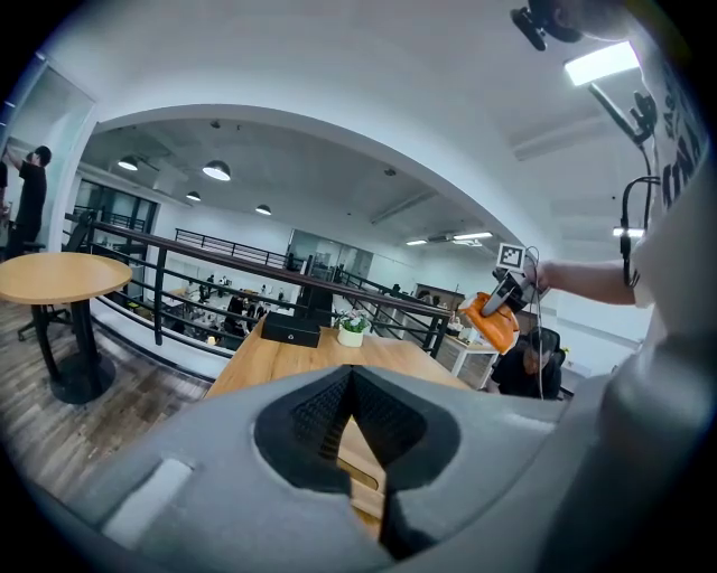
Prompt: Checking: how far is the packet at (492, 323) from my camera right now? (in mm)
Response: That's 342 millimeters.

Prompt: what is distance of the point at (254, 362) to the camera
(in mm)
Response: Estimated at 486 millimeters.

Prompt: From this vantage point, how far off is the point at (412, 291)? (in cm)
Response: 669.6 centimeters or so.

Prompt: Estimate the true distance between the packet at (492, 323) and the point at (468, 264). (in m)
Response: ~5.709 meters

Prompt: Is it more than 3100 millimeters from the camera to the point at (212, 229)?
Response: Yes.

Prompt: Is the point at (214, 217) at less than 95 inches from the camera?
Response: No.

